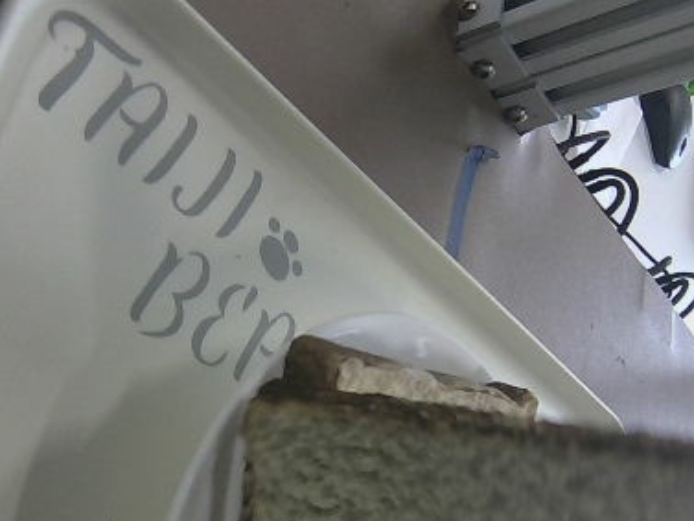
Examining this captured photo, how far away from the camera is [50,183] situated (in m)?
0.212

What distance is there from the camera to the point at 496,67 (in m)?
0.395

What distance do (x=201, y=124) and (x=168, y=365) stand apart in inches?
2.91

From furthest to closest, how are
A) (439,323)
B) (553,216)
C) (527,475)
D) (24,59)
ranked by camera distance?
(553,216), (439,323), (24,59), (527,475)

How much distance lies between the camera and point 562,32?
38.1 cm

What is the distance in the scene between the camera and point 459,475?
0.170 m

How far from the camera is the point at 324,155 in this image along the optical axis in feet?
0.959

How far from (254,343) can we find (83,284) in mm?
62

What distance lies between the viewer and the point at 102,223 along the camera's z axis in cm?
22.2

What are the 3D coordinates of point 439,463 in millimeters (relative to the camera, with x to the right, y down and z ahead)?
(19, 41, 171)

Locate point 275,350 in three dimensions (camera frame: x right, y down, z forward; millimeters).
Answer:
(-22, 28, 266)

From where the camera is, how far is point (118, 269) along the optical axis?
22.4 cm

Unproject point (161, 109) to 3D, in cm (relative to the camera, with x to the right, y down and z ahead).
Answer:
(-5.3, -4.3, 24.5)

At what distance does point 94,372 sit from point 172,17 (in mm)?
102

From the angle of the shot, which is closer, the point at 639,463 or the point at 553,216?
the point at 639,463

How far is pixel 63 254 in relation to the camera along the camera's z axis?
21.1 cm

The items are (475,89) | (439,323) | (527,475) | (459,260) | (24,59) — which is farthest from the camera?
(475,89)

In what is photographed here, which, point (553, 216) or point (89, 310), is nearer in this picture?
point (89, 310)

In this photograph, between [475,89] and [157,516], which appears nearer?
[157,516]

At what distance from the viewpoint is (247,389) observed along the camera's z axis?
252 millimetres

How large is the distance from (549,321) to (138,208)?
0.855 feet

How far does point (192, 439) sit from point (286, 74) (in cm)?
13.0

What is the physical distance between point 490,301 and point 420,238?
0.053m
